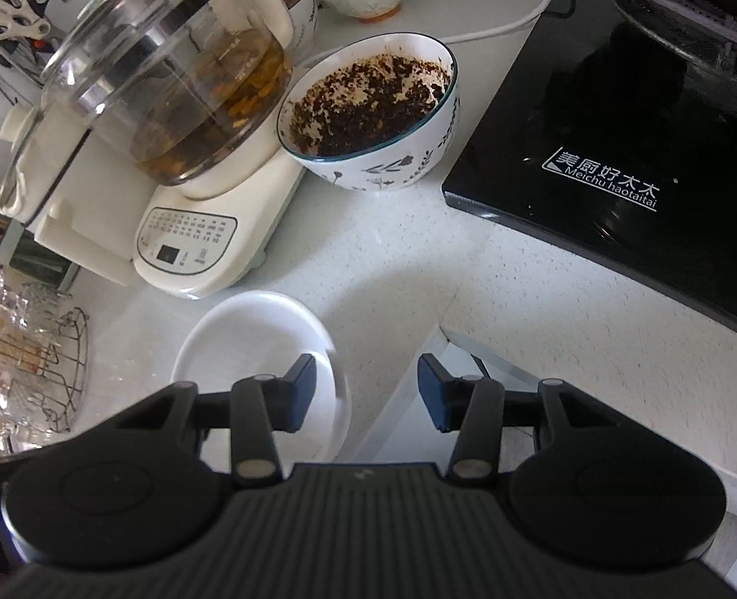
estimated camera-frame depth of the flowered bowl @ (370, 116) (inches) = 9.8
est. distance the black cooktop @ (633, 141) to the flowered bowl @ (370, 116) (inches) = 7.4
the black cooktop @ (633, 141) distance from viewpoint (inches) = 6.7
